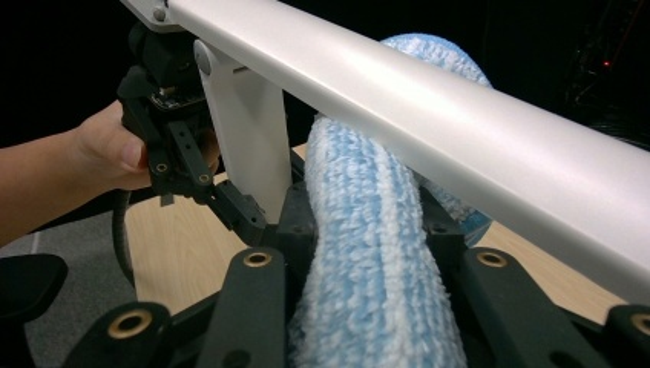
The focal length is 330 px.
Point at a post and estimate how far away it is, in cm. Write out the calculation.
Pixel: (246, 131)
Opposite edges: (218, 137), (285, 120)
Apparent size = sqrt((285 - 218)**2 + (137 - 120)**2) = 69 px
Physical size ~ 3.4 cm
Depth = focal length * physical size / apparent size = 330 * 3.4 / 69 = 16.3 cm
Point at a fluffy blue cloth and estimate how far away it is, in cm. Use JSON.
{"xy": [376, 253], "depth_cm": 6.8}
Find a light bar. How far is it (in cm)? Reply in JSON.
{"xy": [428, 98], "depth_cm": 8.1}
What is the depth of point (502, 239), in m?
0.430
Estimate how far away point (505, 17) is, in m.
1.429
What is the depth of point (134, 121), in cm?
19.0
